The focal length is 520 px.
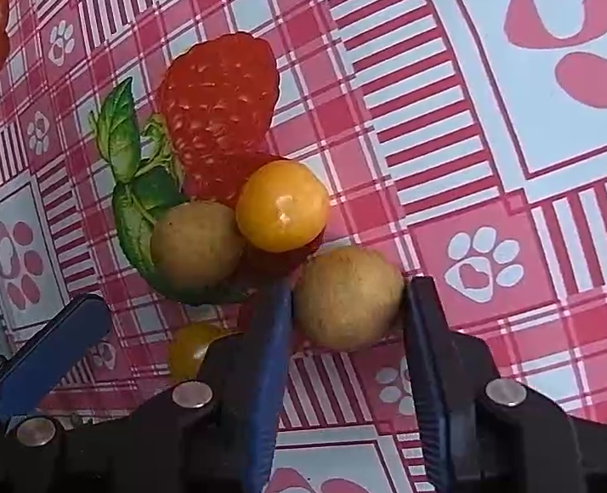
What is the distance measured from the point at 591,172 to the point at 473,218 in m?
0.03

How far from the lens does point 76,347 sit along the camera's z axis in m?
0.18

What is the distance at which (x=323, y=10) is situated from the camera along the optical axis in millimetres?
128

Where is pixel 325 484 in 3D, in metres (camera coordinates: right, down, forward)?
(0.006, 0.080, 0.162)

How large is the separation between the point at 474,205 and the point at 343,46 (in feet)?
0.17

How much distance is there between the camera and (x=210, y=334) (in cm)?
15.5

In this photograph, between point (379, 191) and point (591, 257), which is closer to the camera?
point (591, 257)

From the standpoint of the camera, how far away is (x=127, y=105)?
0.17 meters

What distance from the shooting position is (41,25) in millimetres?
191

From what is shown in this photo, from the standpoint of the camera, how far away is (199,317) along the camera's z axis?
0.564ft

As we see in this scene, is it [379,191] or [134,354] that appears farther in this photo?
[134,354]

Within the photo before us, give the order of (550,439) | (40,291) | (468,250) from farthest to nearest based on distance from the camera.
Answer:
(40,291) > (468,250) > (550,439)

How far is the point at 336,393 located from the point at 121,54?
0.436 ft

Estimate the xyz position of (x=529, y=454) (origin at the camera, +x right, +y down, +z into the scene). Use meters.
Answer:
(0.031, 0.031, 0.065)

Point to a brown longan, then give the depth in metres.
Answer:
(348, 296), 0.115 metres

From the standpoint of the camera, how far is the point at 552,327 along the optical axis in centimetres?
11.6

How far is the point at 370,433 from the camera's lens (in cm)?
14.9

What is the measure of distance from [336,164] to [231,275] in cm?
4.3
